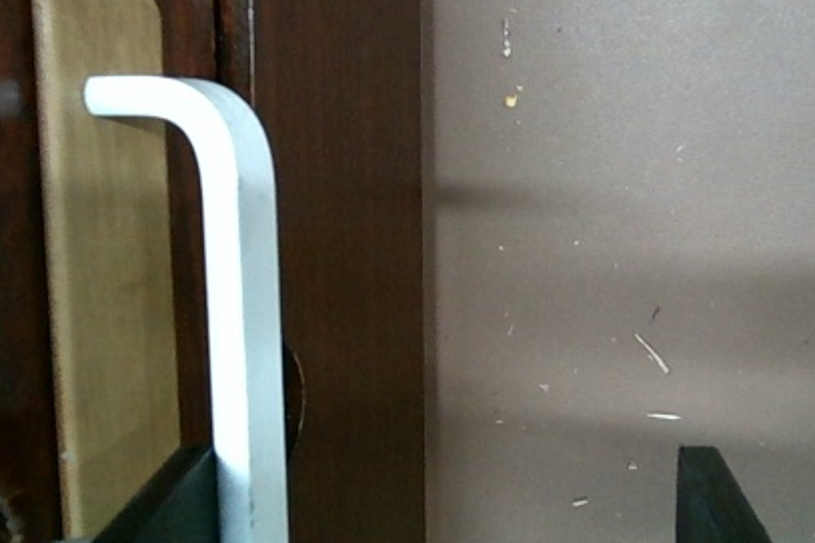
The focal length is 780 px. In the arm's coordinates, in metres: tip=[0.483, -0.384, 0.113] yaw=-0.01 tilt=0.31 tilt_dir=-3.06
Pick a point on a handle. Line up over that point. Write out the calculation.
Handle: pixel (217, 121)
Spot straight below the gripper: (573, 308)
Gap right in the picture ≈ -0.029 m
Gap up in the picture ≈ 0.076 m
Picture right, in the arm's axes = (cos(yaw), sin(yaw)) = (cos(-0.01), sin(-0.01)) = (1.000, -0.010)
Picture up, in the arm's axes = (-sin(yaw), cos(yaw)) = (0.010, 1.000)
Move = gap right × picture right + gap up × picture up = -0.029 × (1.000, -0.010) + 0.076 × (0.010, 1.000) = (-0.028, 0.076) m
New position = tip + move = (0.483, -0.384) + (-0.028, 0.076) = (0.455, -0.308) m
Distance to move = √((-0.028)² + 0.076²) = 0.081 m
Lined up to begin with (within 0.02 m)? 0.081 ≥ 0.02, so no
